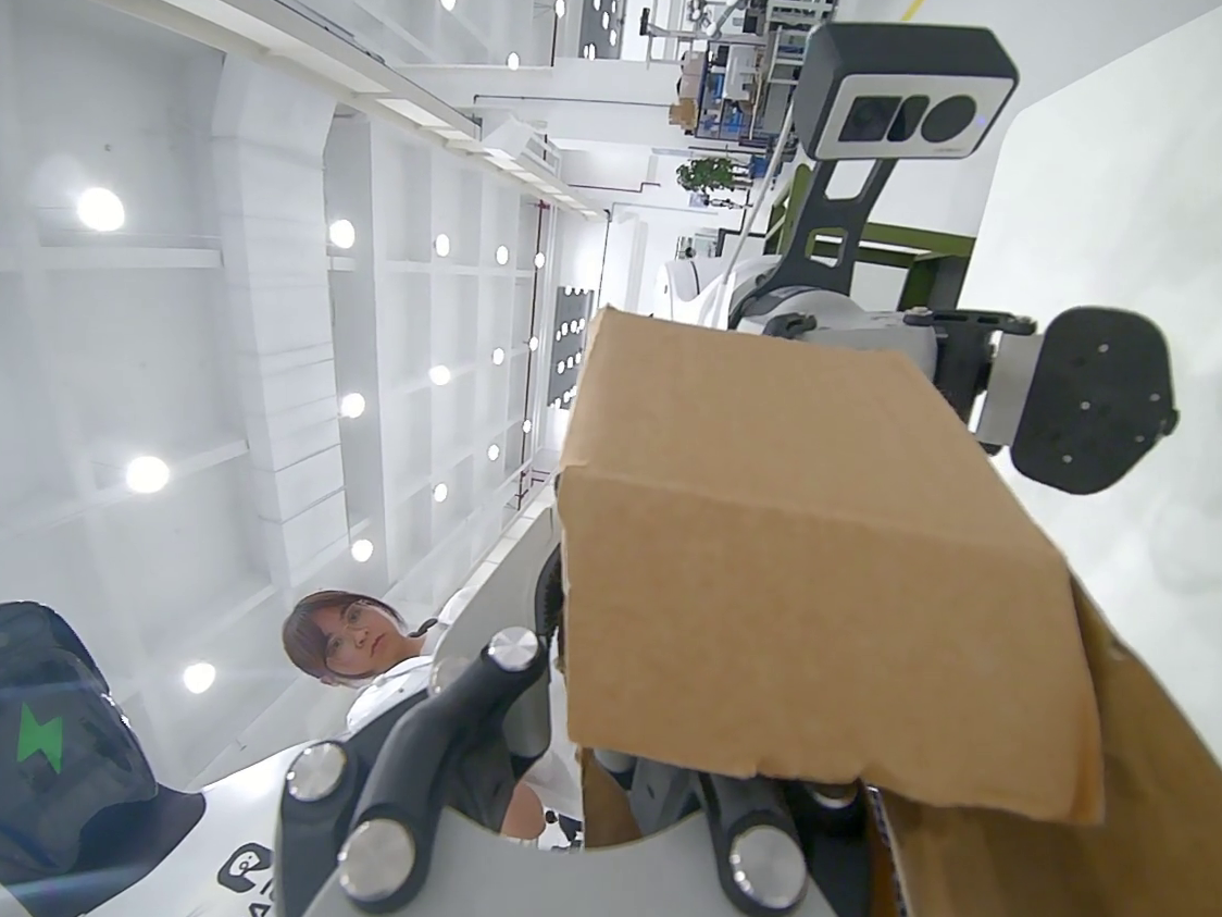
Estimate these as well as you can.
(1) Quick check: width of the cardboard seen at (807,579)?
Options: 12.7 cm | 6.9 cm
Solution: 6.9 cm
